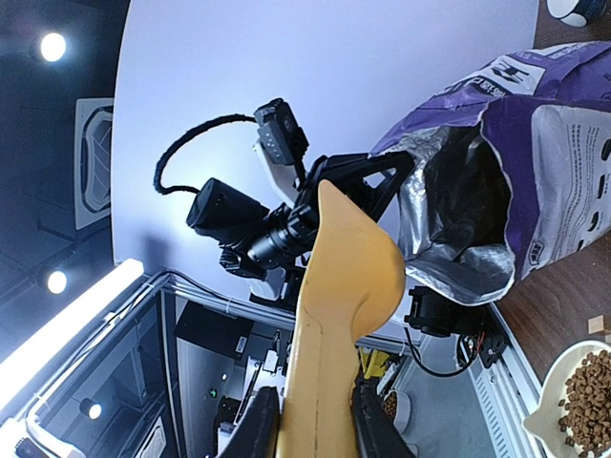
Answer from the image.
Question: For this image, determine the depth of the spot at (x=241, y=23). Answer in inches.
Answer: About 23.3 in.

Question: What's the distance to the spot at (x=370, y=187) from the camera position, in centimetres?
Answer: I'd say 29.1 cm.

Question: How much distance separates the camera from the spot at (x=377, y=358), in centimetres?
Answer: 99.1 cm or so.

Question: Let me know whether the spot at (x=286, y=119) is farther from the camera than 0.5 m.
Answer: no

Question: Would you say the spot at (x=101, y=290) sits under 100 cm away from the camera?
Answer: yes

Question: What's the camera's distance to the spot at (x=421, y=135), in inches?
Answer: Depth: 9.6 in.

